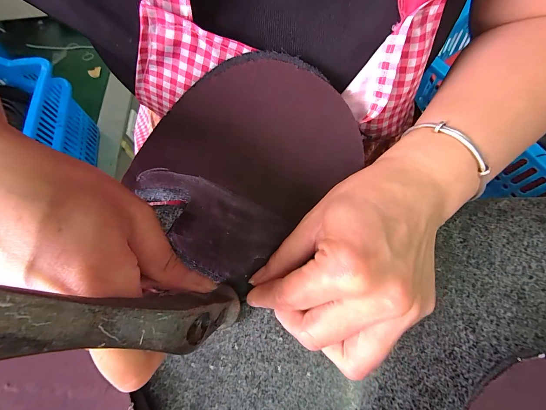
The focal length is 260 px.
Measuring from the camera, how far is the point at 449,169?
15.6cm

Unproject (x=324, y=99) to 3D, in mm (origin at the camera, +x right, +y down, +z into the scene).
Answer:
(35, -72, 177)

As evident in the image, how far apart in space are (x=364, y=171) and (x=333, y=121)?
4.6 centimetres

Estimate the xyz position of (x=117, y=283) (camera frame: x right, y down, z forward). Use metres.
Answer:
(-0.062, 0.031, 0.103)

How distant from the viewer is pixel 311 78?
170mm

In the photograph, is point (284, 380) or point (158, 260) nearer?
point (158, 260)

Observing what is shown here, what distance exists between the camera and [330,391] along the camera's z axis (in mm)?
167

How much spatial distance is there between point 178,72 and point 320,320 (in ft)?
0.58

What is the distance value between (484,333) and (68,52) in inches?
90.04

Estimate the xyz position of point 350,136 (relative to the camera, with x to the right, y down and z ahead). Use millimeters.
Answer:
(55, -49, 185)

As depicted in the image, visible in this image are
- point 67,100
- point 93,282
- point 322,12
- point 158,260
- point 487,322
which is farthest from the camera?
point 67,100

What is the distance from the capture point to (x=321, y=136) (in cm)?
19.1

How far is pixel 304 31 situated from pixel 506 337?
242 millimetres

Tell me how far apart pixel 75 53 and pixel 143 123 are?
1.82 metres

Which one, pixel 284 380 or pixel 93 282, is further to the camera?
pixel 284 380

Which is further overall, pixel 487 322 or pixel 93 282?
pixel 487 322

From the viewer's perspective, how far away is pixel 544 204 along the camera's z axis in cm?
20.9

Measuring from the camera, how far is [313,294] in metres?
0.13

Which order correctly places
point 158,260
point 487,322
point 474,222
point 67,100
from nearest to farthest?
point 158,260, point 487,322, point 474,222, point 67,100

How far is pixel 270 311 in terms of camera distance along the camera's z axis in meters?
0.19

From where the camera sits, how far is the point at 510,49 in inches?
6.98

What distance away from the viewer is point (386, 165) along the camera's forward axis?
15.8cm

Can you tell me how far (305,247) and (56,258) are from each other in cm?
12.3
